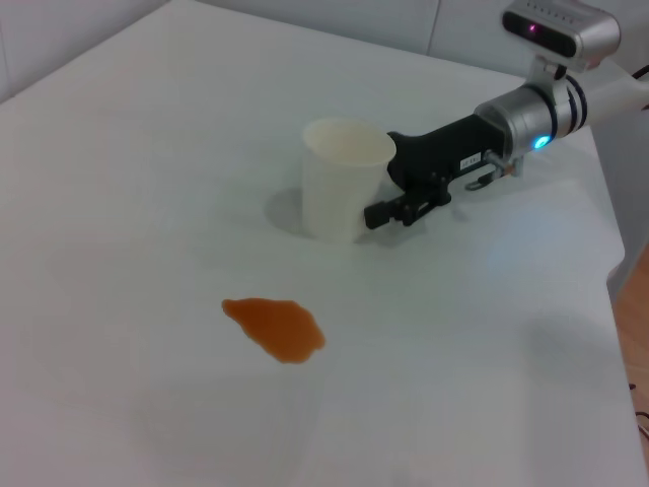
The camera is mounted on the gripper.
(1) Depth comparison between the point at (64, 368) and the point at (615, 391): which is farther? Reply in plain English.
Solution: The point at (615, 391), I'd say.
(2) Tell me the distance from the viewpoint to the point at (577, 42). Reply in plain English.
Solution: I'd say 44.9 cm.
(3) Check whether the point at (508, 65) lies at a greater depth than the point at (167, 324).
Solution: yes
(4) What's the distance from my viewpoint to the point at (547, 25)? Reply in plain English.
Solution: Its depth is about 45.8 cm.
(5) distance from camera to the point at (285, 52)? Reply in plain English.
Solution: Estimated at 80.7 cm.
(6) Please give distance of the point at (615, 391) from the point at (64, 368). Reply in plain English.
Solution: 35.2 cm
